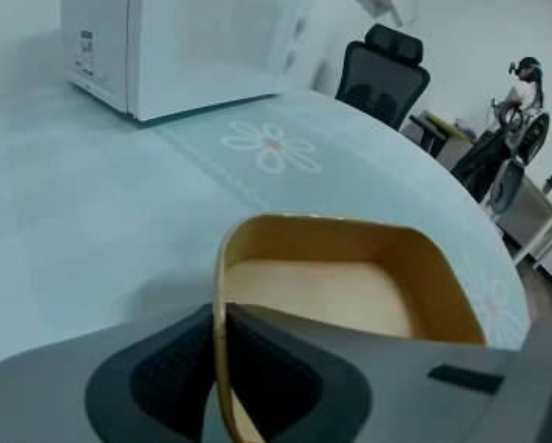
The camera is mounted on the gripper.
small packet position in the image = No small packet visible.
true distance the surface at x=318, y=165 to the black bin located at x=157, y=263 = Black bin not found.
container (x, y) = x=335, y=294
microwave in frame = 1.
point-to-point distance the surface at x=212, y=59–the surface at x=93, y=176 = 0.24 meters.
